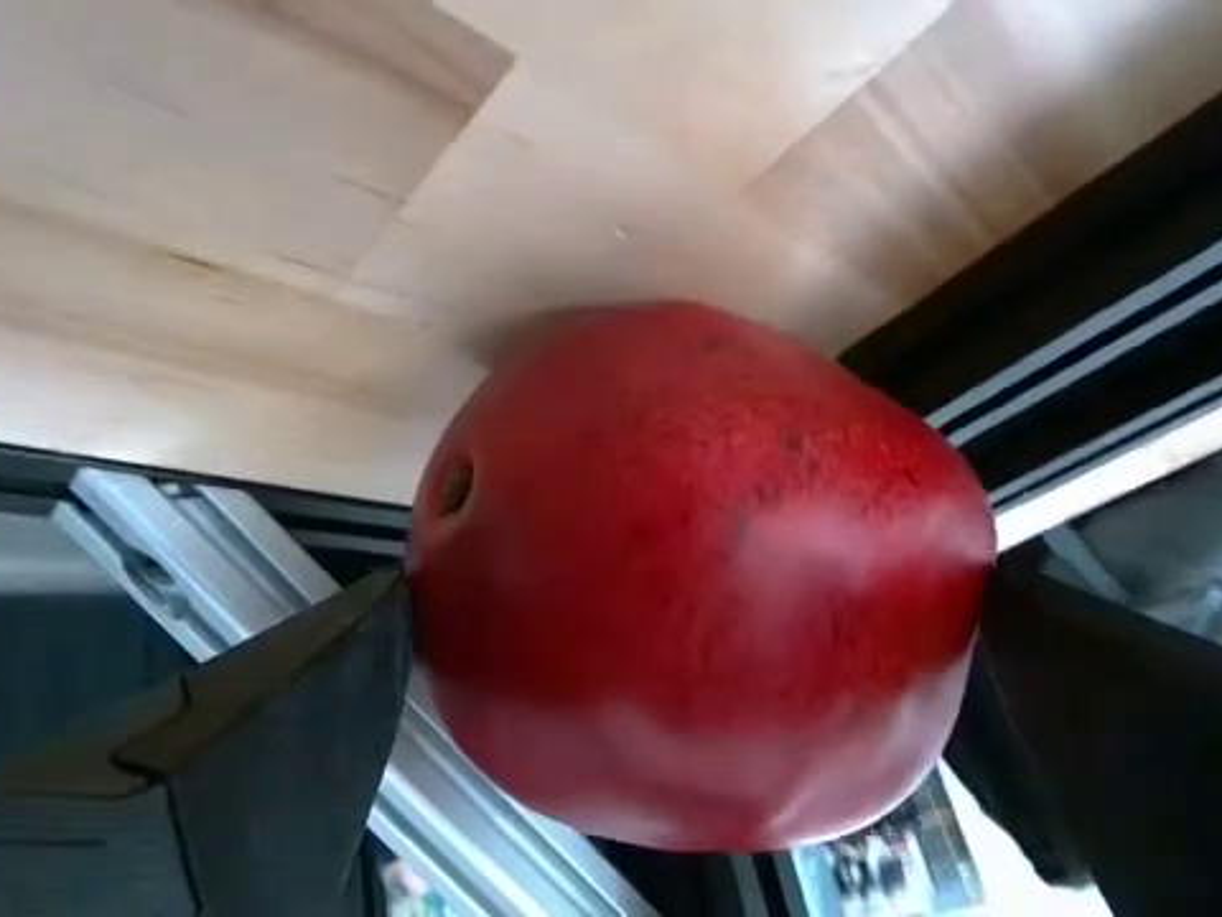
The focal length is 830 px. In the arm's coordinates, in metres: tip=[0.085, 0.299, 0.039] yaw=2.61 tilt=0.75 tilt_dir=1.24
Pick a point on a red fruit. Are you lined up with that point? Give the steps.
Red fruit: pixel (698, 566)
Where the gripper would land, going straight down: (711, 597)
Offset right in the picture ≈ -0.003 m
Offset up in the picture ≈ 0.017 m
Picture right, in the arm's axes = (cos(yaw), sin(yaw)) = (cos(2.61), sin(2.61)) = (-0.862, 0.507)
Picture up, in the arm's axes = (-sin(yaw), cos(yaw)) = (-0.507, -0.862)
Move = offset right × picture right + offset up × picture up = -0.003 × (-0.862, 0.507) + 0.017 × (-0.507, -0.862) = (-0.006, -0.016) m
Goal = tip + move = (0.085, 0.299) + (-0.006, -0.016) = (0.079, 0.283) m
Length of the move = √((-0.006)² + (-0.016)²) = 0.017 m
Lined up (within 0.02 m)? 0.017 < 0.02, so yes
